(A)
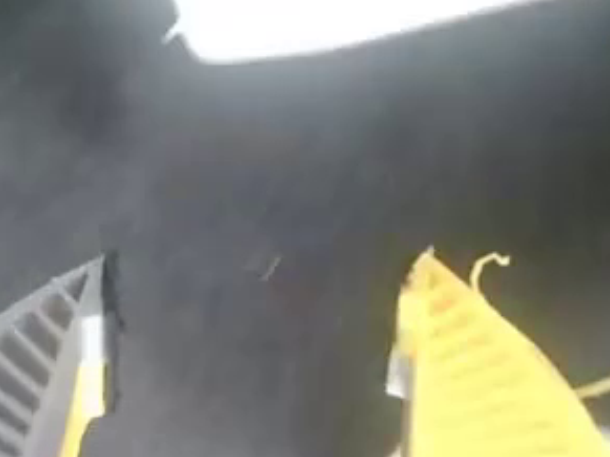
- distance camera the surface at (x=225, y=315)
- 158 millimetres
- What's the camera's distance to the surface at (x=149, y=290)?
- 151 millimetres
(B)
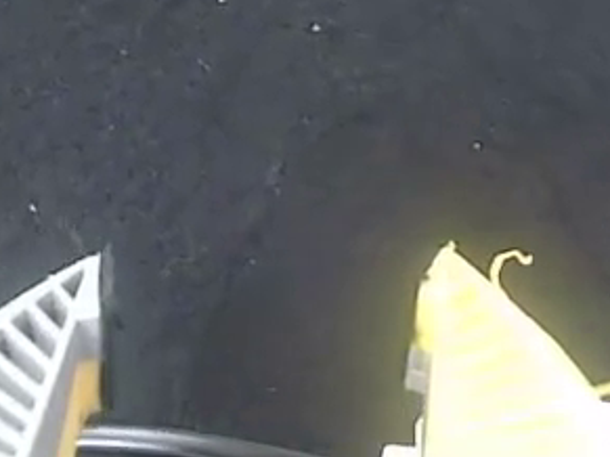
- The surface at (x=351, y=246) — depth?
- 200 millimetres
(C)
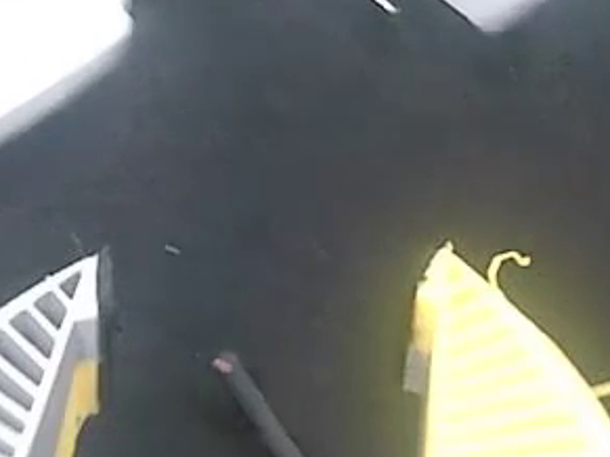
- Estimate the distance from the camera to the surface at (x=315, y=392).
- 193 millimetres
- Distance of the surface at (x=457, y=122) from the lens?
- 231 millimetres
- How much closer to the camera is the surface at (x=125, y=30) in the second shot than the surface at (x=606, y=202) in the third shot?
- 32 millimetres
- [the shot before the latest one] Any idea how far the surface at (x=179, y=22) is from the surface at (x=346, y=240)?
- 64 millimetres
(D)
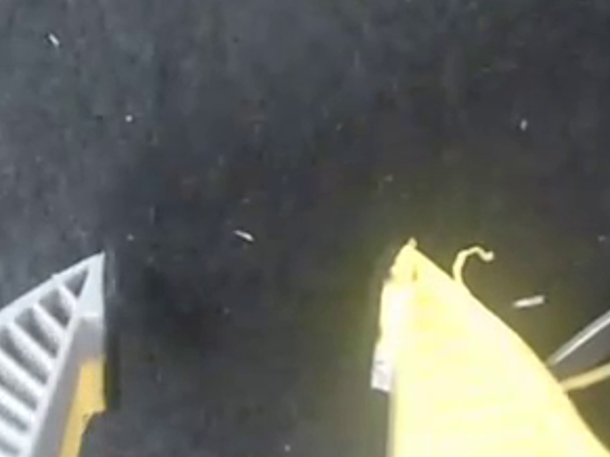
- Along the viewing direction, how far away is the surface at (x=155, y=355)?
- 128 millimetres
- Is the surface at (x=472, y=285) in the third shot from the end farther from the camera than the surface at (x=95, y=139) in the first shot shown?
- no
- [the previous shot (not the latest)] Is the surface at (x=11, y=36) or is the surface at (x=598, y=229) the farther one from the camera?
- the surface at (x=598, y=229)
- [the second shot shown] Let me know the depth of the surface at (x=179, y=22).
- 214 millimetres
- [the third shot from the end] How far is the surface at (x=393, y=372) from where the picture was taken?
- 191 millimetres
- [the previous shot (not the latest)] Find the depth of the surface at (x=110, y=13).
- 181 millimetres
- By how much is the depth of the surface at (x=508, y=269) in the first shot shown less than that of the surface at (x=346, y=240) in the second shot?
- 37 millimetres
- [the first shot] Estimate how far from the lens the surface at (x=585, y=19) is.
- 136 millimetres
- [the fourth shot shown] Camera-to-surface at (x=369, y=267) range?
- 128 millimetres
